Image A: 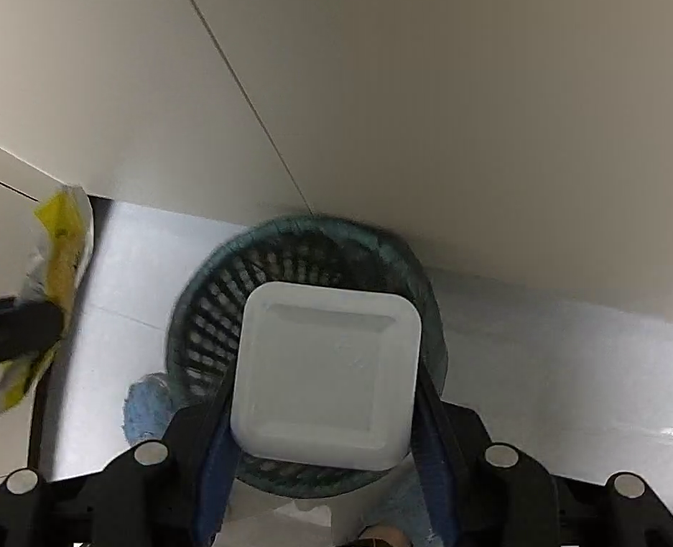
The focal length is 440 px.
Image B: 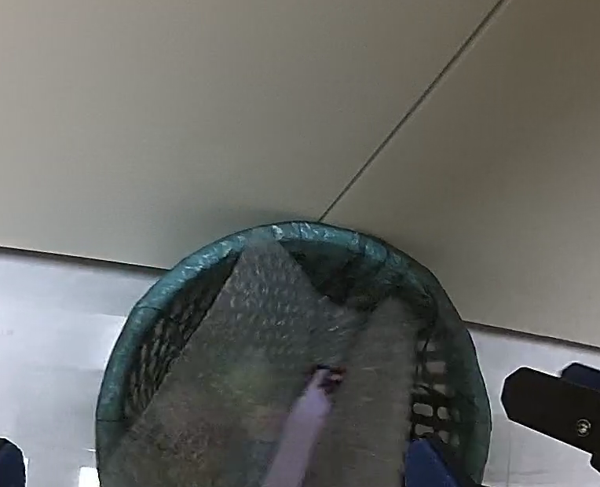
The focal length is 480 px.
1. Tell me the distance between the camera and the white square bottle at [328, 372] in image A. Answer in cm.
Approximately 9.4 cm.
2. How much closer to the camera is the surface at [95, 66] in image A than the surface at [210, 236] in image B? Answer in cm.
18.0 cm.
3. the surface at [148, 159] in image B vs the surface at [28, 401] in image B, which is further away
The surface at [28, 401] in image B.
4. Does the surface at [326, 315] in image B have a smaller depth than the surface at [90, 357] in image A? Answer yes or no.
Yes.
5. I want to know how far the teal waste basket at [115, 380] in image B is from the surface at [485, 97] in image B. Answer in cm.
Approximately 28.3 cm.
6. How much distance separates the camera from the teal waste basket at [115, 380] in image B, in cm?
Approximately 29.6 cm.
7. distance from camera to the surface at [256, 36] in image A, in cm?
Approximately 17.6 cm.
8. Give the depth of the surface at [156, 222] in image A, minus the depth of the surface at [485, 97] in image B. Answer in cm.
50.5 cm.
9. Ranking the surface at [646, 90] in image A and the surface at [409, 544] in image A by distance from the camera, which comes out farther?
The surface at [409, 544] in image A.
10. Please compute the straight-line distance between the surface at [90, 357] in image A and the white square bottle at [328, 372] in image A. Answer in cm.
Approximately 77.4 cm.
